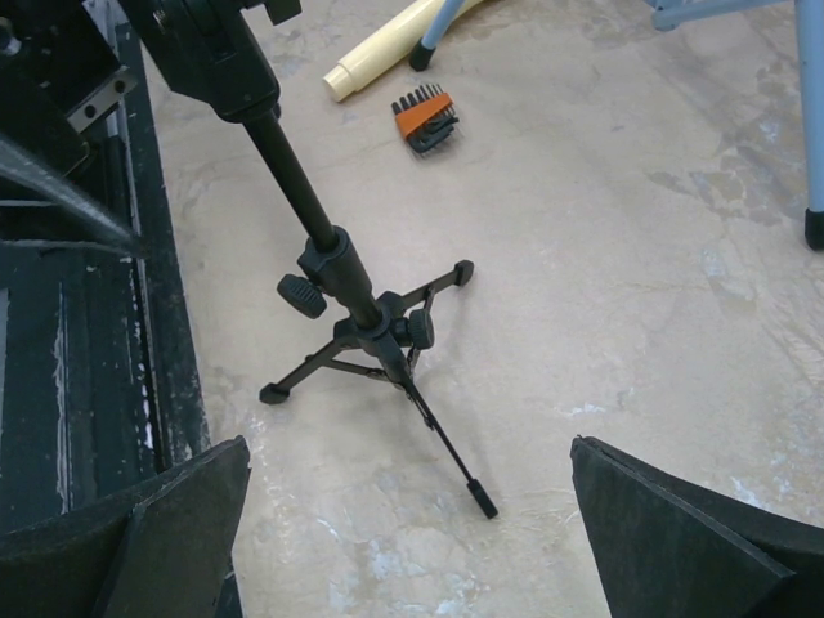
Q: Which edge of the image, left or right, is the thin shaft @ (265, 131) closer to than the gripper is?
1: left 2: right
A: 1
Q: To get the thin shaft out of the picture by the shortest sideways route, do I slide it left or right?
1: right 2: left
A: 2
